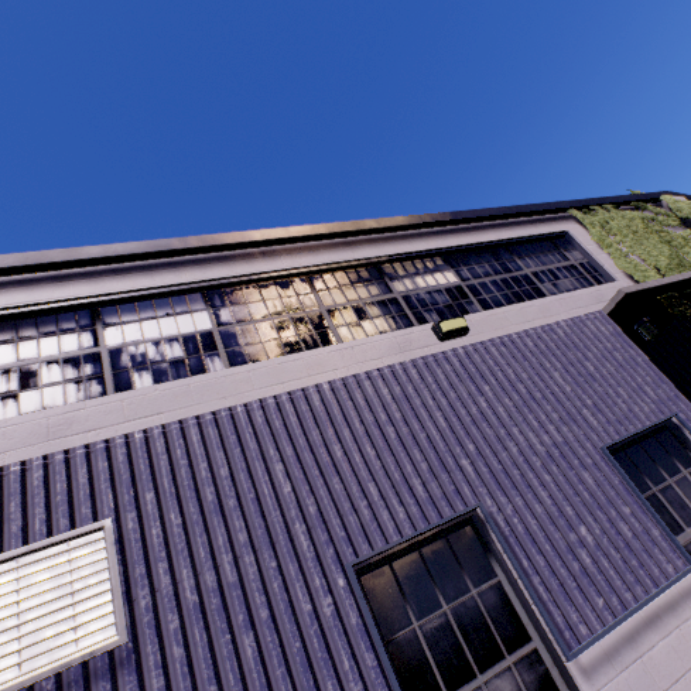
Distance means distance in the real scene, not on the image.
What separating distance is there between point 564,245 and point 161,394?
7.62m

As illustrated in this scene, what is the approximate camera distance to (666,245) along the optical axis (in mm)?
8789

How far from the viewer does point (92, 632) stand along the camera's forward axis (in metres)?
3.63

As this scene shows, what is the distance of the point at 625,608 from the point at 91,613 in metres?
4.80

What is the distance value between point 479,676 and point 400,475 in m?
1.87

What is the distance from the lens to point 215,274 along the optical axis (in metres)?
6.29

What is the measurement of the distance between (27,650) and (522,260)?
8037 mm

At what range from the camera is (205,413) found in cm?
496

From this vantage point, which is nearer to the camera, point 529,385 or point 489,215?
point 529,385

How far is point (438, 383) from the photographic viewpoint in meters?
5.69

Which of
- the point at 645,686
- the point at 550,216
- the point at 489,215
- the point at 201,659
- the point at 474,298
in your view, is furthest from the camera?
the point at 550,216

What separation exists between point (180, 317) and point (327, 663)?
164 inches

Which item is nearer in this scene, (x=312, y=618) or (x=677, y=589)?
(x=312, y=618)

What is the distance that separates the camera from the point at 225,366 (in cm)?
555

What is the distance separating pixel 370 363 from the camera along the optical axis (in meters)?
5.72

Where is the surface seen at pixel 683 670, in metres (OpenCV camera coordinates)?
(3.18, 3.05, 3.96)

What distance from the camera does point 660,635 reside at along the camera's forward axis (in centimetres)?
414

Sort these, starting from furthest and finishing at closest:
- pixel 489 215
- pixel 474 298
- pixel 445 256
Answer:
pixel 489 215 > pixel 445 256 > pixel 474 298

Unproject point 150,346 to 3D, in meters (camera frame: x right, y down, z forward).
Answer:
(-2.27, 0.01, 5.57)

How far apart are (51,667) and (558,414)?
5548 mm

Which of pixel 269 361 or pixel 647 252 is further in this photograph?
pixel 647 252

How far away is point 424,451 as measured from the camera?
5.04 m

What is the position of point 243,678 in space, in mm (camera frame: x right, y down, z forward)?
(-766, 2570, 3570)
